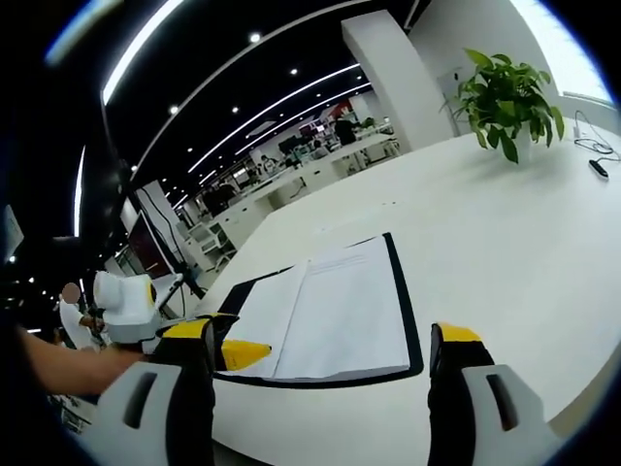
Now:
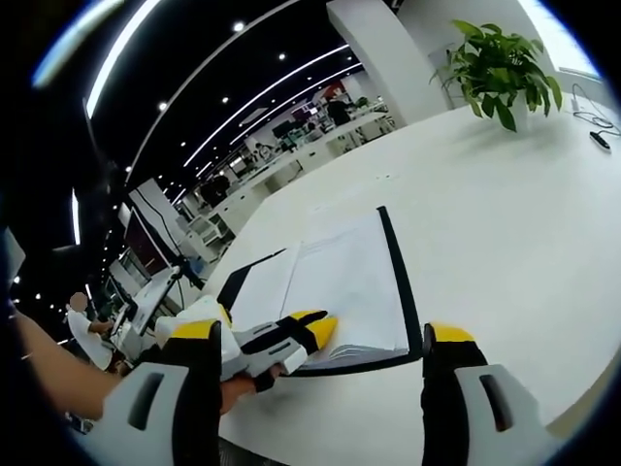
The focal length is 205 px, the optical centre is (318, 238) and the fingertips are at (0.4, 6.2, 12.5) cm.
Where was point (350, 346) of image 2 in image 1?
[352, 362]
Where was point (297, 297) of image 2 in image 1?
[303, 315]
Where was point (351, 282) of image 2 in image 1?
[356, 304]
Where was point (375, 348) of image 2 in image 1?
[377, 364]
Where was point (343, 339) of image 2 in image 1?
[346, 355]
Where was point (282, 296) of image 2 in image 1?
[289, 314]
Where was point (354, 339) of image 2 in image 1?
[357, 356]
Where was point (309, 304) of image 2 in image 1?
[315, 322]
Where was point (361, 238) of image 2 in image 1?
[367, 262]
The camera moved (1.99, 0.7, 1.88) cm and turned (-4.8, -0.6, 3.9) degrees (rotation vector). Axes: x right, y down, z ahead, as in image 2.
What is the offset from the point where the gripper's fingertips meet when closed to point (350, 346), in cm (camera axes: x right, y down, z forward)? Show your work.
Match in image 1: (352, 362)
Lens distortion: too large to triangulate
Estimated depth ≈ 20.1 cm
Right of the camera ≈ 3.5 cm
Down from the camera ≈ 11.8 cm
Offset = (right, down, depth) - fingertips = (3.5, 11.8, 20.1) - (0.4, 6.2, 12.5) = (3.1, 5.6, 7.6) cm
Between the fingers? no
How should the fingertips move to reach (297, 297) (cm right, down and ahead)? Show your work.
Match in image 1: (303, 315)
Lens distortion: small
Without the rotation = (303, 315) rotated by (4.8, 0.6, -3.9) degrees = (310, 297)
Parallax in x = 310 - 297 = 13 px
Pixels from centre = 310 - 318 = -8 px
Depth = (focal length · move right - pixels from centre · move ahead) / parallax = (205 · 1.99 - (-8) · 1.88) / 13 = (407.95 - (-15.04)) / 13 = 422.99 / 13 = 32.5 cm
Right of the camera ≈ -3.4 cm
Down from the camera ≈ 9.7 cm
Offset = (right, down, depth) - fingertips = (-3.4, 9.7, 32.5) - (0.4, 6.2, 12.5) = (-3.8, 3.5, 20.0) cm
Between the fingers? no
